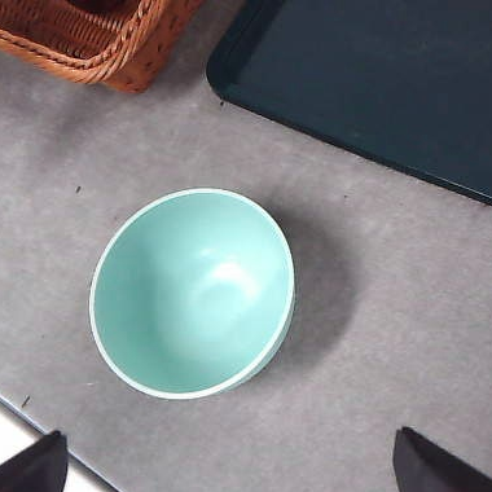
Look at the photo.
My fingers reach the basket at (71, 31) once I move 12.7 centimeters left, 10.9 centimeters up and 41.5 centimeters forward.
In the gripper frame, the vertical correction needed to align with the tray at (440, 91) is 6.7 centimeters up.
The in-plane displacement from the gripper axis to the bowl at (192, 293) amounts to 2.5 centimeters left and 5.4 centimeters down.
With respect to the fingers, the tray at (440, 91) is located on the right.
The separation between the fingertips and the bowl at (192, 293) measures 25.5 centimeters.
